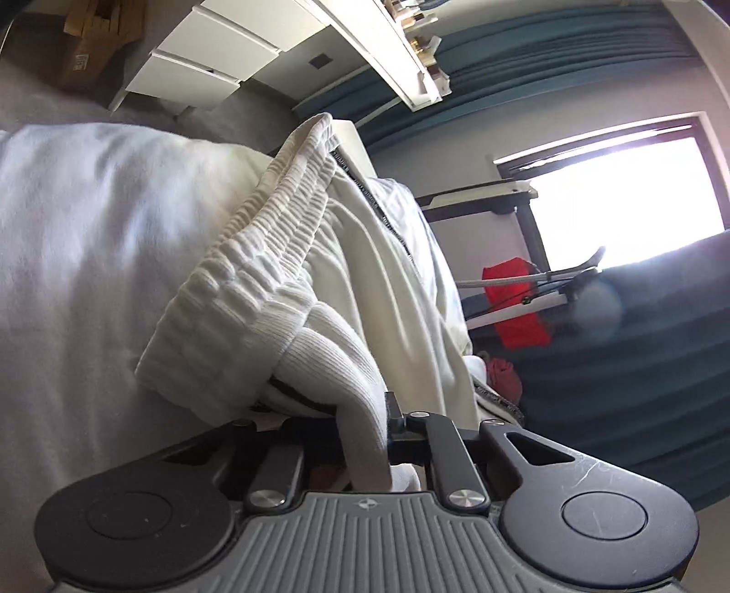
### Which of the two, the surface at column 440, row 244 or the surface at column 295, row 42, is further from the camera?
surface at column 440, row 244

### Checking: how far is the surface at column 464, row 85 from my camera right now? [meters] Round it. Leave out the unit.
1.4

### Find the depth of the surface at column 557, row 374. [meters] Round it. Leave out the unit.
1.5

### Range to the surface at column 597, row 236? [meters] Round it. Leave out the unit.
1.5

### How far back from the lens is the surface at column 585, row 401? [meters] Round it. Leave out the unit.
1.5

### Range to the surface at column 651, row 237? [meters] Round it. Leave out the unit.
1.3

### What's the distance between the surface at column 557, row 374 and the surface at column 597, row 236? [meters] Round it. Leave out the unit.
0.8

